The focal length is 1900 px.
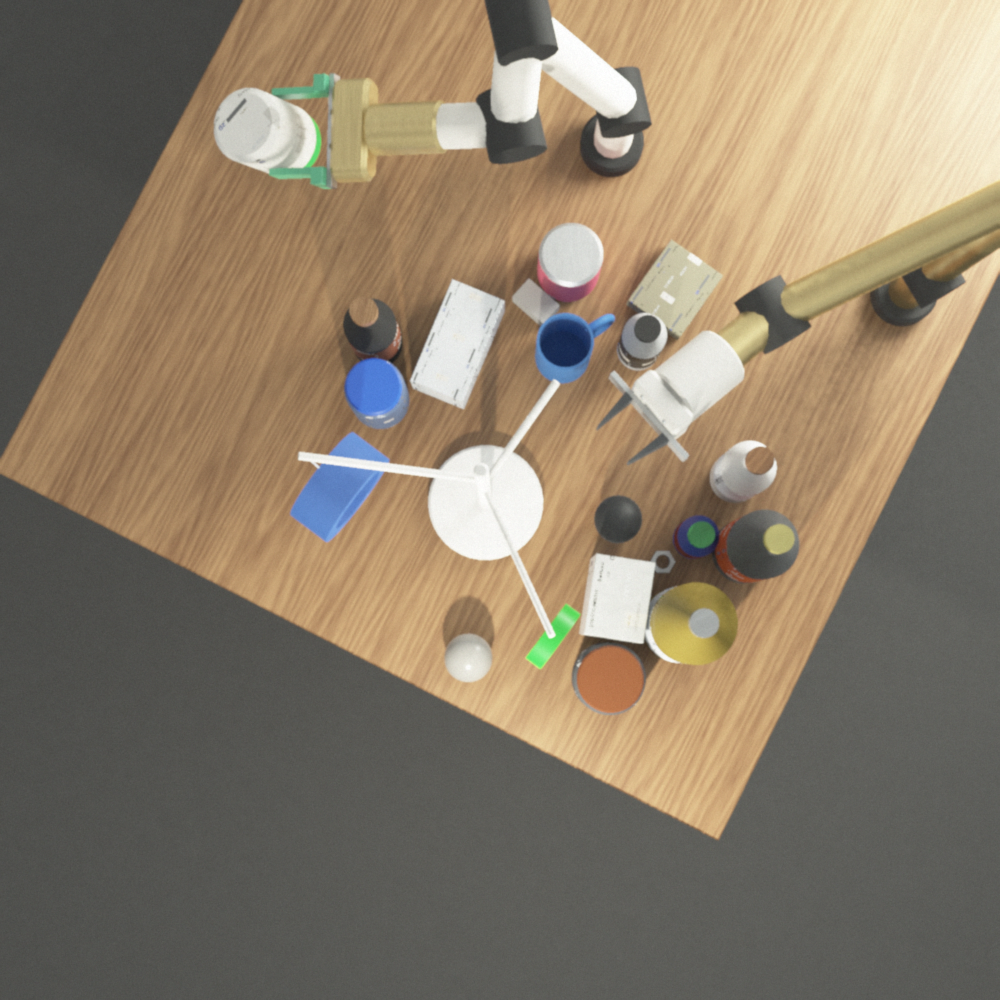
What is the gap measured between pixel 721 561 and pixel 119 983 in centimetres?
141.9

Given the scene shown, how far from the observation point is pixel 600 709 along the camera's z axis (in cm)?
214.6

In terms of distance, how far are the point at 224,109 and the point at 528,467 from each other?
0.590 m

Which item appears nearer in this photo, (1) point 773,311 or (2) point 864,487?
(1) point 773,311

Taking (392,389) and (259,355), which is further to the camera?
(259,355)

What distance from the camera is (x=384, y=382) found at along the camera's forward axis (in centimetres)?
214.2

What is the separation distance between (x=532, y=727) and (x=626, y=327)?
0.485m

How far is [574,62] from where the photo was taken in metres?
1.859

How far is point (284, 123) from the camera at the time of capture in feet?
6.203

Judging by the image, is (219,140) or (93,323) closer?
(219,140)

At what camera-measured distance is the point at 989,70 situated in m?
2.301

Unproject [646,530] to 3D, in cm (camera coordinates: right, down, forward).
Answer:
(17.5, 3.6, 226.2)

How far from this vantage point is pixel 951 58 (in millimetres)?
2303

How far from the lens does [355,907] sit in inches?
120.55

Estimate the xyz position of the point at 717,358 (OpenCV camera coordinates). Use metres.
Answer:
(0.223, -0.145, 1.945)

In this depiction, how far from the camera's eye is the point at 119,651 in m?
3.093

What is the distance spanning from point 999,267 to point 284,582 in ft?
3.077

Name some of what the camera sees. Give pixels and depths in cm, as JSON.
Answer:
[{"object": "bottle", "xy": [696, 537], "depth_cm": 215.6}]
